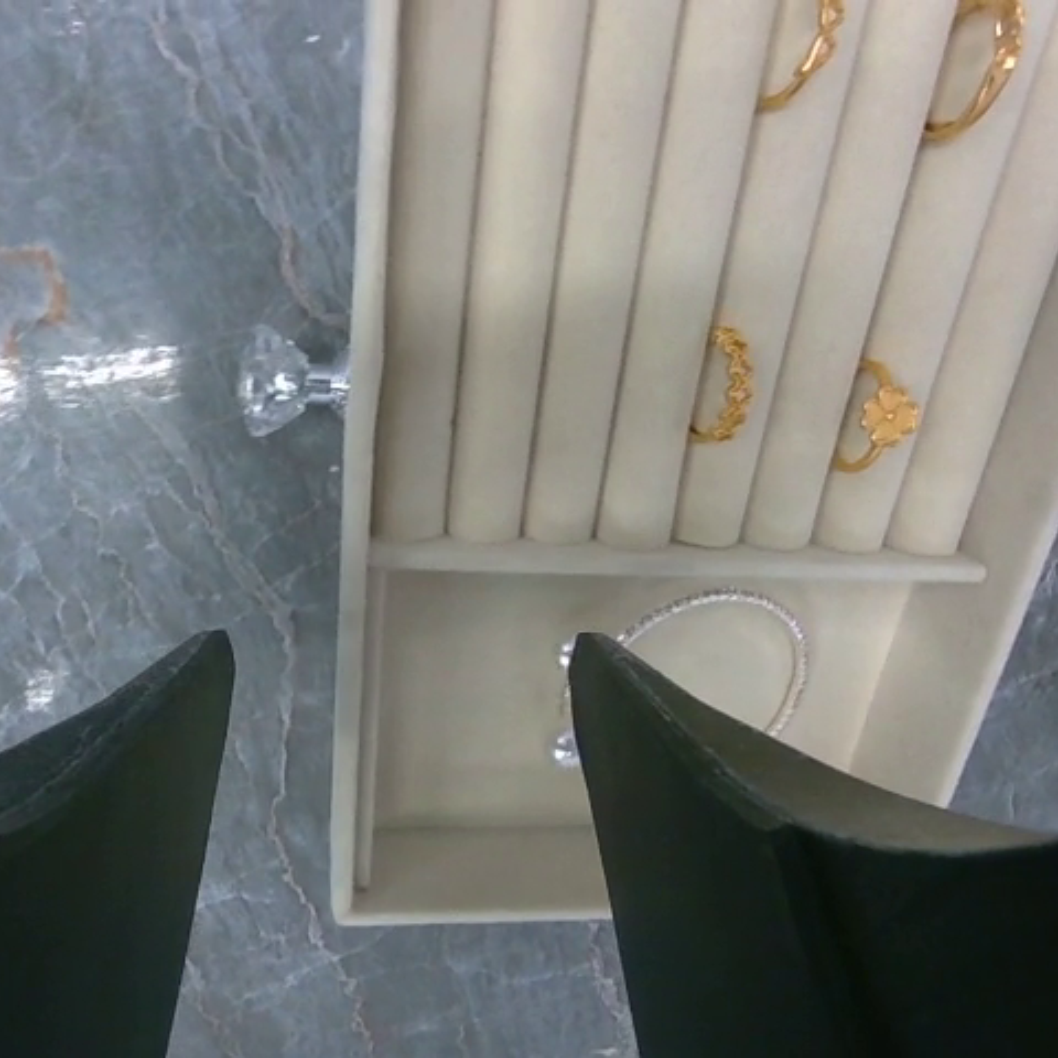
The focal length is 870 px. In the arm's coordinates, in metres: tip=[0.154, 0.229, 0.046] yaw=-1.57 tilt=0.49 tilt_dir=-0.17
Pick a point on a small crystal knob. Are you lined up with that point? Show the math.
Small crystal knob: at (287, 380)
Spot straight below the gripper: (390, 600)
Gap right in the picture ~ -0.018 m
Gap up in the picture ~ 0.040 m
Picture right, in the arm's axes = (cos(yaw), sin(yaw)) = (cos(-1.57), sin(-1.57)) = (0.001, -1.000)
Picture up, in the arm's axes = (-sin(yaw), cos(yaw)) = (1.000, 0.001)
Move = gap right * picture right + gap up * picture up = -0.018 * (0.001, -1.000) + 0.040 * (1.000, 0.001) = (0.040, 0.018) m
New position = tip + move = (0.154, 0.229) + (0.040, 0.018) = (0.194, 0.247) m
Length of the move = sqrt(0.040**2 + 0.018**2) = 0.044 m
Lined up (within 0.02 m)? 0.044 >= 0.02, so no
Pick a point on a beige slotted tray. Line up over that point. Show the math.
Beige slotted tray: at (393, 309)
Spot straight below the gripper: (390, 600)
Gap right in the picture ~ 0.001 m
Gap up in the picture ~ 0.055 m
Picture right, in the arm's axes = (cos(yaw), sin(yaw)) = (cos(-1.57), sin(-1.57)) = (0.001, -1.000)
Picture up, in the arm's axes = (-sin(yaw), cos(yaw)) = (1.000, 0.001)
Move = gap right * picture right + gap up * picture up = 0.001 * (0.001, -1.000) + 0.055 * (1.000, 0.001) = (0.055, -0.001) m
New position = tip + move = (0.154, 0.229) + (0.055, -0.001) = (0.209, 0.228) m
Length of the move = sqrt(0.055**2 + (-0.001)**2) = 0.055 m
Already lined up (within 0.02 m)? 0.055 >= 0.02, so no
